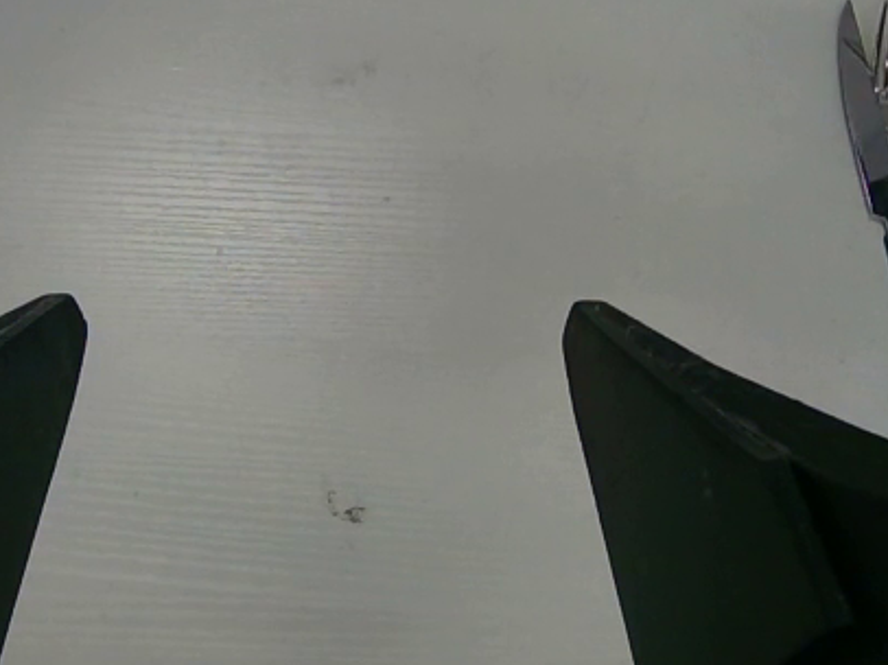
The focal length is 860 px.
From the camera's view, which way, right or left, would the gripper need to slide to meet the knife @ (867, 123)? Right.
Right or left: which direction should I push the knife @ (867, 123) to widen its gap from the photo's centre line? Right.
